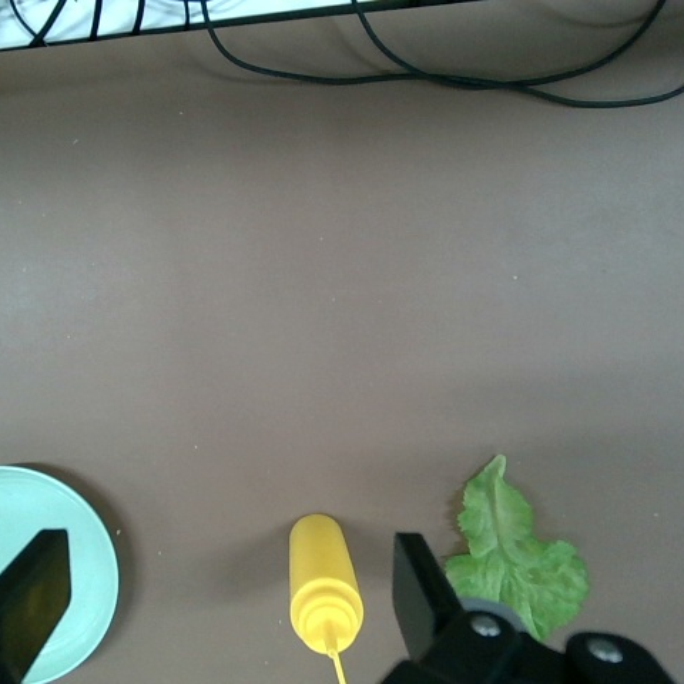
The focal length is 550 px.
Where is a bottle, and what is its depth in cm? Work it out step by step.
Position in the image: (324, 582)
Opposite edges: (289, 598), (361, 598)
Span in pixels = 361 - 289 = 72 px
True span ≈ 4.7 cm
Distance = focal length · true span / span in pixels = 550 · 4.7 / 72 = 35.9 cm
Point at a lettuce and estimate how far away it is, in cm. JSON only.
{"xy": [515, 549], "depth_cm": 47.5}
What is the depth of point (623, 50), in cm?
46.8
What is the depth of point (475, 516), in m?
0.481
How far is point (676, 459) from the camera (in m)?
0.481
